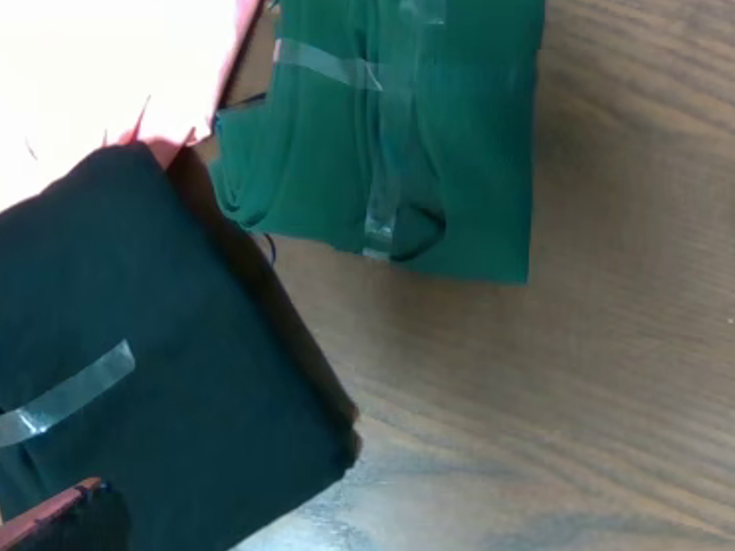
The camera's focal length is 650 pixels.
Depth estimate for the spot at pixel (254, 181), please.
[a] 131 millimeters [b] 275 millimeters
b
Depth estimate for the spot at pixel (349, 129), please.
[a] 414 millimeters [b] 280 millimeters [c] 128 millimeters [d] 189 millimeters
b
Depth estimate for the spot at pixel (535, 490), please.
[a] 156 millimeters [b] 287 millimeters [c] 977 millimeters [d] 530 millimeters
b
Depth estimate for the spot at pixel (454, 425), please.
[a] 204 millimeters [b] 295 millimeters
b
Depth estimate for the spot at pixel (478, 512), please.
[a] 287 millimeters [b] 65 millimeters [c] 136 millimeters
a
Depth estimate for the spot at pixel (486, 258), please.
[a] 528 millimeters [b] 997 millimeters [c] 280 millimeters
c
